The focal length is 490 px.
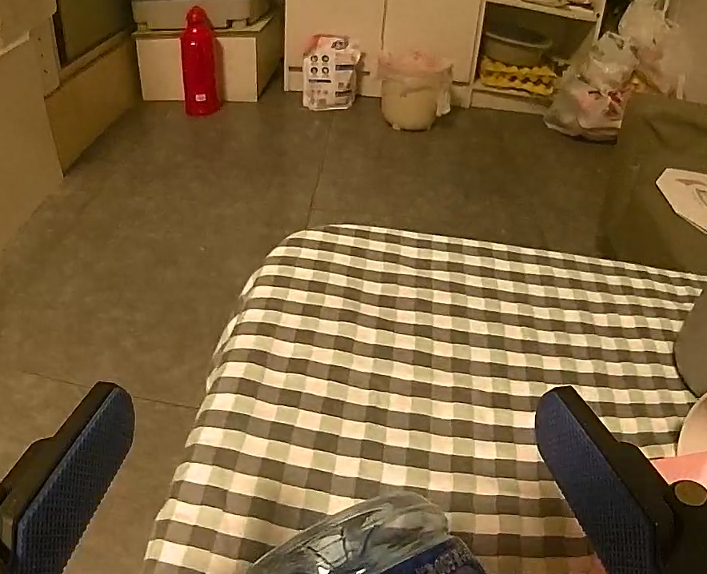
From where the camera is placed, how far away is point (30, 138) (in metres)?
1.057

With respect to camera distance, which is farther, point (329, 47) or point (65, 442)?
point (329, 47)

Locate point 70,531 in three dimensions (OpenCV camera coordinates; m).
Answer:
(-0.052, 0.048, 0.074)

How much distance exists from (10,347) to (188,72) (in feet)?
3.643

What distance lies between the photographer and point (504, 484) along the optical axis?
19.8cm

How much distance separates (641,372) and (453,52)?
1648 mm

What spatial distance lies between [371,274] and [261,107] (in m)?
1.544

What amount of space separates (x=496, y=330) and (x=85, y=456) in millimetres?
226

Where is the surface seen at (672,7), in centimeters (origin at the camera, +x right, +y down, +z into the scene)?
(129.3, -107.3, 142.0)

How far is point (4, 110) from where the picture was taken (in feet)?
3.016

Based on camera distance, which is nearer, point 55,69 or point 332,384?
point 332,384

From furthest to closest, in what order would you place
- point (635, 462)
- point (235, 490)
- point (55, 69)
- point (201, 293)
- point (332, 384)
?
1. point (55, 69)
2. point (201, 293)
3. point (332, 384)
4. point (235, 490)
5. point (635, 462)

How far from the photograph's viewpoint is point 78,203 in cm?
117.8

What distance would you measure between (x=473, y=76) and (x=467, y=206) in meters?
0.699

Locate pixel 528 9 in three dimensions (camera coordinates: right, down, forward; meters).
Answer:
(0.707, -1.078, 1.638)

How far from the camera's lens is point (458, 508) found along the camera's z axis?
0.190m

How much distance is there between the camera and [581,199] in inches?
53.98

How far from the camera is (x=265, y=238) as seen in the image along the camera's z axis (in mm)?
1132

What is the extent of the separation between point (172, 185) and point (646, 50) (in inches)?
68.43

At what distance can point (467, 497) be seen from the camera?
19.3 centimetres

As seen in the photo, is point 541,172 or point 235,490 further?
point 541,172

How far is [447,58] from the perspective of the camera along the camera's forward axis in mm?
1632

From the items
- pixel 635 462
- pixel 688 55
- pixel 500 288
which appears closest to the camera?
pixel 635 462
